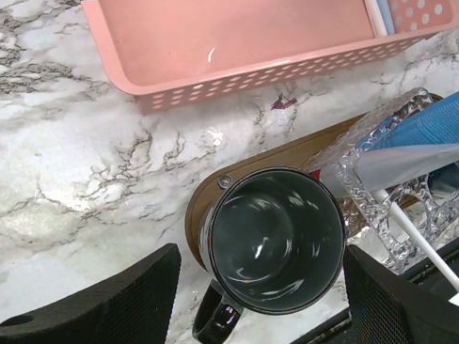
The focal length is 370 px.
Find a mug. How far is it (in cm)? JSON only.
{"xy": [273, 233], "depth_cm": 30.6}
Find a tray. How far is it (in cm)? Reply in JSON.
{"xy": [182, 40], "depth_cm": 32.4}
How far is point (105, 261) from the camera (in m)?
0.30
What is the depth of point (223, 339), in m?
0.22
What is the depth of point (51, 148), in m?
0.29
